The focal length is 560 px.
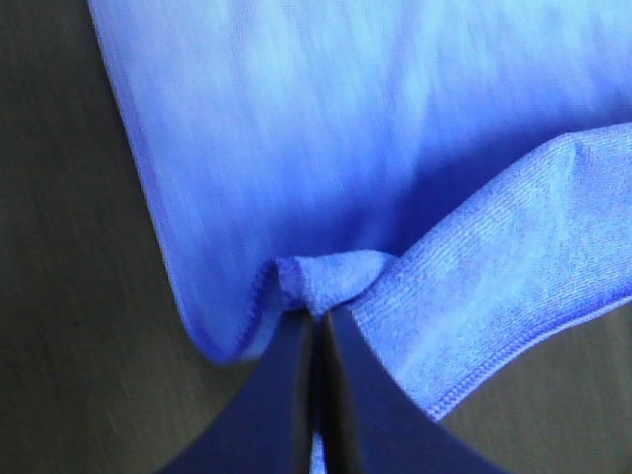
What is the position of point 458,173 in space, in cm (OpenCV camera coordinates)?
(6.4, -2.9, 25.0)

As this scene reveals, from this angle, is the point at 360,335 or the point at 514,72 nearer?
the point at 360,335

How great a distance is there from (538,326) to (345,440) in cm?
18.1

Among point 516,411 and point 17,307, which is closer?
point 17,307

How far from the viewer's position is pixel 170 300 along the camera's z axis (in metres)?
0.20

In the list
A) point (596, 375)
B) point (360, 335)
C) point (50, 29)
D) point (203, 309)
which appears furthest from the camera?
point (596, 375)

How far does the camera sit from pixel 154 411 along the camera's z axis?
0.653 ft

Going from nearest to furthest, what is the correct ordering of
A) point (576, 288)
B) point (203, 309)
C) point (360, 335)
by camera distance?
1. point (360, 335)
2. point (203, 309)
3. point (576, 288)

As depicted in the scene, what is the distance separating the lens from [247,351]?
8.34 inches

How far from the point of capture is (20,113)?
0.17 m

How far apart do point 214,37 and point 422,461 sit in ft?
0.55

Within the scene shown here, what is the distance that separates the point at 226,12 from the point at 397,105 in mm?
80

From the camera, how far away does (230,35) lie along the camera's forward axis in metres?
0.20

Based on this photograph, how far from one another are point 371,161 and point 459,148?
0.153ft

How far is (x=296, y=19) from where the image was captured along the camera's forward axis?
0.21 metres

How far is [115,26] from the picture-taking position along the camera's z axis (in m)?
0.18

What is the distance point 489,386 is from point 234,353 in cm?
12.7

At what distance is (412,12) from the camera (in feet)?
0.76

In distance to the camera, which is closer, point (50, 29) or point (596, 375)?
point (50, 29)

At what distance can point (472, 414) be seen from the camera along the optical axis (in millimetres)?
263

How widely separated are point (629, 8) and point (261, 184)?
0.23 metres

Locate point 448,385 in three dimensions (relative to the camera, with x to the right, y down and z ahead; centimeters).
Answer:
(4.8, 5.3, 20.5)

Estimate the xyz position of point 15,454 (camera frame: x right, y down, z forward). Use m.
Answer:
(-0.095, 0.068, 0.181)
